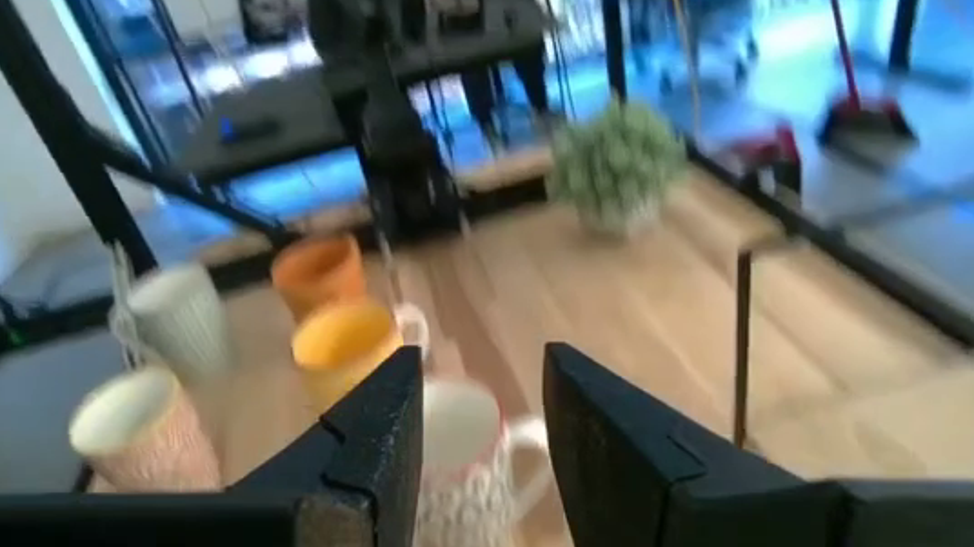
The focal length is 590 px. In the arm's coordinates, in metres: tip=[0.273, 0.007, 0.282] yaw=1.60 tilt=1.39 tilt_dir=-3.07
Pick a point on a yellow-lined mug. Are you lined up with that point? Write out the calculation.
Yellow-lined mug: pixel (355, 331)
Spot straight below the gripper: below the picture
Error right in the picture ≈ -0.124 m
Error up in the picture ≈ 0.312 m
Picture right, in the arm's axes = (cos(yaw), sin(yaw)) = (cos(1.60), sin(1.60)) = (-0.029, 1.000)
Picture up, in the arm's axes = (-sin(yaw), cos(yaw)) = (-1.000, -0.029)
Move = error right × picture right + error up × picture up = -0.124 × (-0.029, 1.000) + 0.312 × (-1.000, -0.029) = (-0.308, -0.133) m
New position = tip + move = (0.273, 0.007) + (-0.308, -0.133) = (-0.035, -0.126) m
Length of the move = √((-0.308)² + (-0.133)²) = 0.335 m
Lined up (within 0.02 m)? 0.335 ≥ 0.02, so no
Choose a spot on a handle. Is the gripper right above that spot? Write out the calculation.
Handle: pixel (524, 437)
Spot straight below the gripper: below the picture
Error right in the picture ≈ -0.001 m
Error up in the picture ≈ 0.166 m
Picture right, in the arm's axes = (cos(yaw), sin(yaw)) = (cos(1.60), sin(1.60)) = (-0.029, 1.000)
Picture up, in the arm's axes = (-sin(yaw), cos(yaw)) = (-1.000, -0.029)
Move = error right × picture right + error up × picture up = -0.001 × (-0.029, 1.000) + 0.166 × (-1.000, -0.029) = (-0.166, -0.006) m
New position = tip + move = (0.273, 0.007) + (-0.166, -0.006) = (0.107, 0.001) m
Length of the move = √((-0.166)² + (-0.006)²) = 0.166 m
Lined up (within 0.02 m)? 0.166 ≥ 0.02, so no
